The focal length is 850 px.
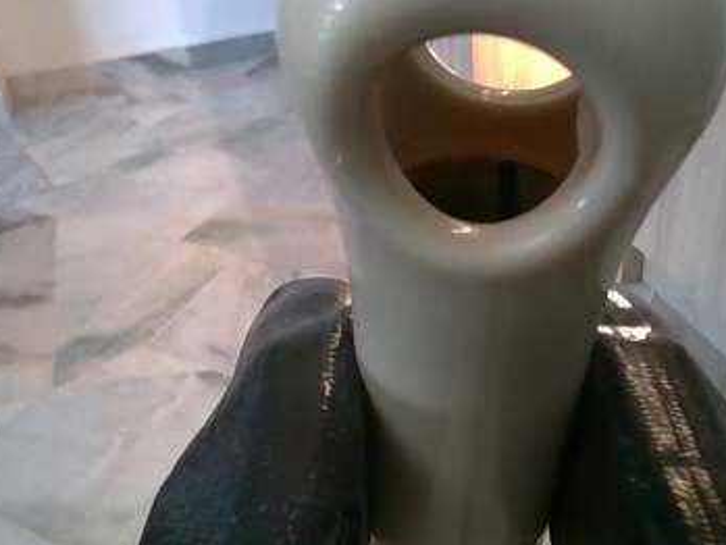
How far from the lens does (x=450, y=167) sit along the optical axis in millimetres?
71

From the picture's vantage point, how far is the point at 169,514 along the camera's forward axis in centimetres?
6.8

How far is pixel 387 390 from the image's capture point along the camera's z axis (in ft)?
0.239

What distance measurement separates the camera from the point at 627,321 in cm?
8.1

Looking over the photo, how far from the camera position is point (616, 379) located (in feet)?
0.239

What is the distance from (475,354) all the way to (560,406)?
0.011 metres

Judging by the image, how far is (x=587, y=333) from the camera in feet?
0.224

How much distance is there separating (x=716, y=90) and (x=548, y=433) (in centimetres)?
3.2

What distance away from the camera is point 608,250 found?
64 millimetres

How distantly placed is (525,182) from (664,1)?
18 millimetres

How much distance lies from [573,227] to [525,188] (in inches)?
0.44

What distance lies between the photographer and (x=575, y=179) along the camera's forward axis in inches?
2.42

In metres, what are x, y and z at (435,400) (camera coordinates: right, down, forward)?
(0.006, 0.011, 0.071)

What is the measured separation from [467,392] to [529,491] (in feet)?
0.055

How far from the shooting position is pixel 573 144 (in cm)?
6.6

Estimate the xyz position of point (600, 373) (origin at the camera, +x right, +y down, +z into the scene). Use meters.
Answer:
(0.021, 0.009, 0.075)

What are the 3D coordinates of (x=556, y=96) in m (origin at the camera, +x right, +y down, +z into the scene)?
(0.015, -0.014, 0.065)
